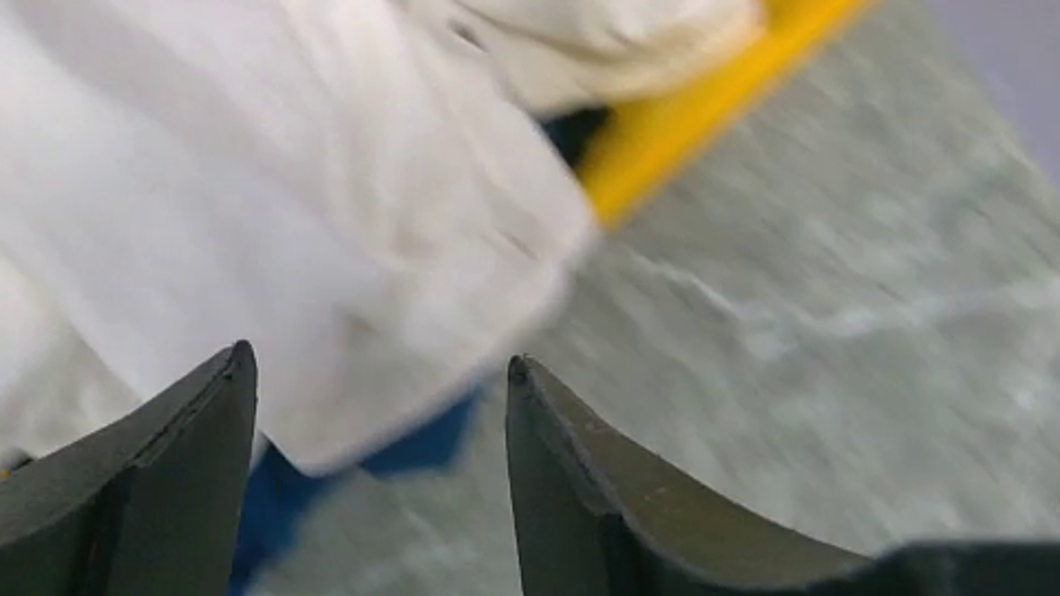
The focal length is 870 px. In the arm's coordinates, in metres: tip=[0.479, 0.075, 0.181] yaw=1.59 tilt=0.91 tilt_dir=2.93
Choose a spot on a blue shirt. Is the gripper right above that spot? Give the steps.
Blue shirt: pixel (274, 497)
Going straight down, the gripper lands at: (310, 337)
Offset right in the image ≈ -0.007 m
Offset up in the image ≈ -0.046 m
Image right, in the arm's axes = (cos(yaw), sin(yaw)) = (cos(1.59), sin(1.59)) = (-0.019, 1.000)
Image up, in the arm's axes = (-sin(yaw), cos(yaw)) = (-1.000, -0.019)
Move = offset right * image right + offset up * image up = -0.007 * (-0.019, 1.000) + (-0.046) * (-1.000, -0.019) = (0.046, -0.006) m
Target = tip + move = (0.479, 0.075) + (0.046, -0.006) = (0.525, 0.069) m
Distance to move = sqrt(0.046^2 + (-0.006)^2) = 0.046 m
Lined up (within 0.02 m)? 0.046 >= 0.02, so no
